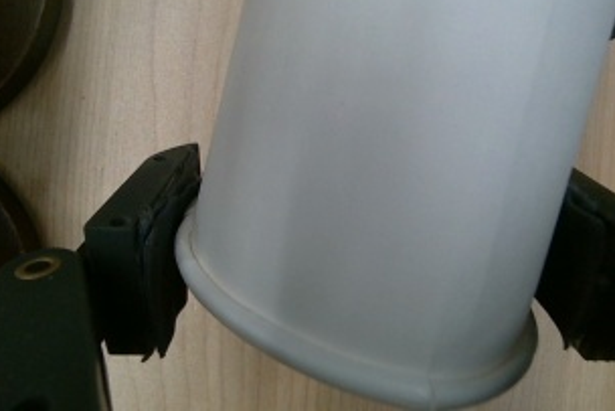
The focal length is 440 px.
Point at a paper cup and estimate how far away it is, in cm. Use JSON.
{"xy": [401, 158], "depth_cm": 5.2}
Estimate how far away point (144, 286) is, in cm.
6.5
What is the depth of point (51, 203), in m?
0.146
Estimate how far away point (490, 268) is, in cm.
5.5
